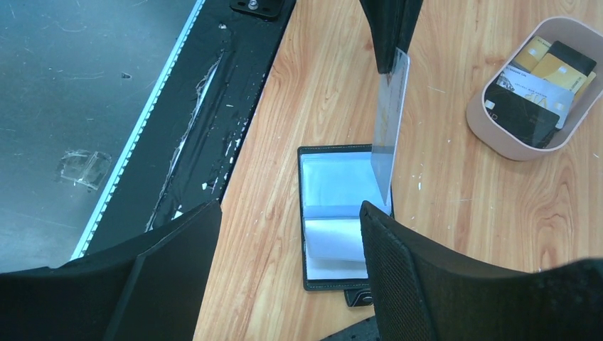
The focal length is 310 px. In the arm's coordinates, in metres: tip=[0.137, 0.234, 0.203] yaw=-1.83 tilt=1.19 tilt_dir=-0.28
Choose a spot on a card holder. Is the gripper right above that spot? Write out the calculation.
Card holder: pixel (338, 182)
Spot straight below the gripper: (285, 242)
Gap right in the picture ≈ 0.057 m
Gap up in the picture ≈ 0.064 m
Picture right, in the arm's axes = (cos(yaw), sin(yaw)) = (cos(-1.83), sin(-1.83)) = (-0.256, -0.967)
Picture up, in the arm's axes = (-sin(yaw), cos(yaw)) = (0.967, -0.256)
Move = gap right × picture right + gap up × picture up = 0.057 × (-0.256, -0.967) + 0.064 × (0.967, -0.256) = (0.047, -0.072) m
Goal = tip + move = (0.137, 0.234) + (0.047, -0.072) = (0.184, 0.162) m
Length of the move = √(0.047² + (-0.072)²) = 0.086 m
Lined up (within 0.02 m)? 0.086 ≥ 0.02, so no
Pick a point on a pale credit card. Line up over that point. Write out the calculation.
Pale credit card: pixel (543, 92)
Spot straight below the gripper: (285, 242)
Gap right in the picture ≈ 0.306 m
Gap up in the picture ≈ 0.172 m
Picture right, in the arm's axes = (cos(yaw), sin(yaw)) = (cos(-1.83), sin(-1.83)) = (-0.256, -0.967)
Picture up, in the arm's axes = (-sin(yaw), cos(yaw)) = (0.967, -0.256)
Move = gap right × picture right + gap up × picture up = 0.306 × (-0.256, -0.967) + 0.172 × (0.967, -0.256) = (0.088, -0.340) m
Goal = tip + move = (0.137, 0.234) + (0.088, -0.340) = (0.225, -0.106) m
Length of the move = √(0.088² + (-0.340)²) = 0.351 m
Lined up before moving (within 0.02 m)? 0.351 ≥ 0.02, so no
